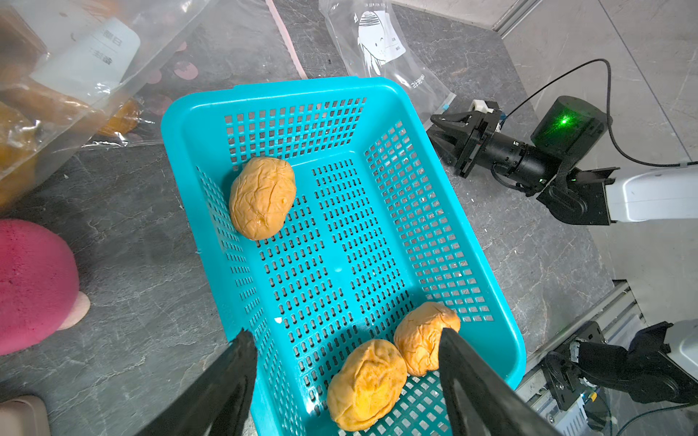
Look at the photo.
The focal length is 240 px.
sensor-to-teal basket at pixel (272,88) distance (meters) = 0.234
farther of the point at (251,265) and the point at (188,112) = point at (251,265)
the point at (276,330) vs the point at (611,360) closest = point at (276,330)
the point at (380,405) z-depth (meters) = 0.235
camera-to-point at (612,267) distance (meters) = 0.625
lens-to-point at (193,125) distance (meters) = 0.208
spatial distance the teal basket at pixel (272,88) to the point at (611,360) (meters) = 0.616
